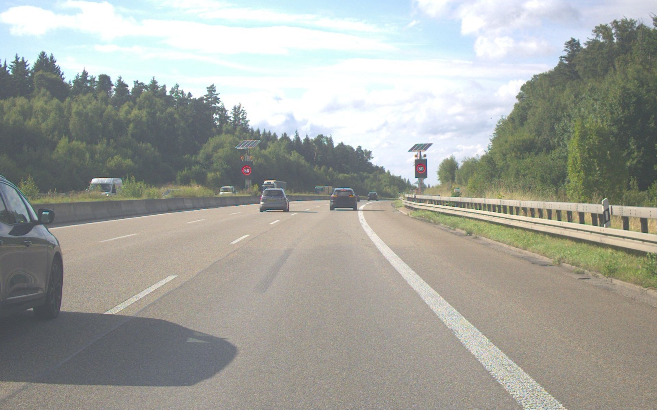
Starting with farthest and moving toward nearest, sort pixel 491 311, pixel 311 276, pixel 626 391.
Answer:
pixel 311 276 > pixel 491 311 > pixel 626 391

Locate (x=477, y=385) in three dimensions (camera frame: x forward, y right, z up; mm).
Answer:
(9231, 1191, -1450)

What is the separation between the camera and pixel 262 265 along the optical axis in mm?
22811

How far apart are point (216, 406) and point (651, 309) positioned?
8367 mm

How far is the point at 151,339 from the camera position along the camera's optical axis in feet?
38.3

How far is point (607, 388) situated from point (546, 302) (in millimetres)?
6712

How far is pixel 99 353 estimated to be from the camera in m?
10.6

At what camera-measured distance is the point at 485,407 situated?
8.24m

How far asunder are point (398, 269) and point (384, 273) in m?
1.01

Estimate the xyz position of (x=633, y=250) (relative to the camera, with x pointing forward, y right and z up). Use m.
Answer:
(21.86, 5.73, -0.93)

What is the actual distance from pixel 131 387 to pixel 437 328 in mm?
4768

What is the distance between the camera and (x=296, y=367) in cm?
1001

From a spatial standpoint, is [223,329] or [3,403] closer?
[3,403]

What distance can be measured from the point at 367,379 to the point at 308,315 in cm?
479

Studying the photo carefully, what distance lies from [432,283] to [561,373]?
8.89 meters

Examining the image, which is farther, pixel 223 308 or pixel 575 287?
pixel 575 287

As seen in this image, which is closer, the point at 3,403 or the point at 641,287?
the point at 3,403

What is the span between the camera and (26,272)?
1150 cm

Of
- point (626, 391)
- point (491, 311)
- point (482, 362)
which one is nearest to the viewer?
point (626, 391)

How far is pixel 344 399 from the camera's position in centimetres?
837

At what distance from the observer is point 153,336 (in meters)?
12.0

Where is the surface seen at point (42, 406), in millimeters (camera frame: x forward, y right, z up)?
(8101, -1963, -1413)

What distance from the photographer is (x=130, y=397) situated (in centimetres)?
848
